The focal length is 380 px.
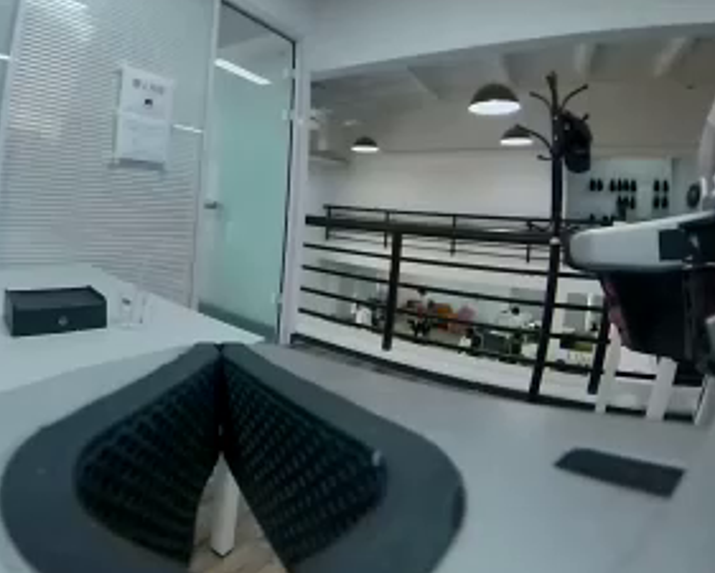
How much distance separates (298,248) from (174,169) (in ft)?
4.475

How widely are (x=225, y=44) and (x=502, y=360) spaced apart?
301.2 centimetres

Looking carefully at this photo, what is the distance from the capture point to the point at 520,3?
6.980ft

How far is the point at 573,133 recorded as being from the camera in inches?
75.95

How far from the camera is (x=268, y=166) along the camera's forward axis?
8.521 ft

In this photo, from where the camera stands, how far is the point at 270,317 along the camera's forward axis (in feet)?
9.879

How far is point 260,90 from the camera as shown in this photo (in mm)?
2366

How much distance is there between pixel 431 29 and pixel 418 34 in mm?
99

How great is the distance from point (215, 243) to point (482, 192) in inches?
223.56

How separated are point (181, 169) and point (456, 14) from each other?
7.037 feet

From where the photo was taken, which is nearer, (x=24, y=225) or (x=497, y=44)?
(x=24, y=225)

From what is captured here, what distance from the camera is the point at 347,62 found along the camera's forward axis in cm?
268.8

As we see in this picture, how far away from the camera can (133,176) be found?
5.092ft

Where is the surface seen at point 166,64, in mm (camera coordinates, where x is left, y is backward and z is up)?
(929, -1552, 1109)

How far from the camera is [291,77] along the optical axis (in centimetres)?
265.1

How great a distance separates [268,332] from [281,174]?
1.229m

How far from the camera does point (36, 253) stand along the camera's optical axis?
1212mm

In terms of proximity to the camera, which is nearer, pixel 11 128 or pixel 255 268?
pixel 11 128

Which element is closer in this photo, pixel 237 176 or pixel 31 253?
pixel 31 253

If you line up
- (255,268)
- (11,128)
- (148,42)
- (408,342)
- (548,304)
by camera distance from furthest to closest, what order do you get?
(408,342)
(255,268)
(548,304)
(148,42)
(11,128)

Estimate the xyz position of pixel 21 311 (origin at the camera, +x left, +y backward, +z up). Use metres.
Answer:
(0.743, -0.685, -0.116)

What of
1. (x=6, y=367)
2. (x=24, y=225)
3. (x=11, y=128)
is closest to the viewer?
(x=6, y=367)

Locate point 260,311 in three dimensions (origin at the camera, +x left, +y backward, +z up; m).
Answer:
(0.697, -2.879, -0.207)
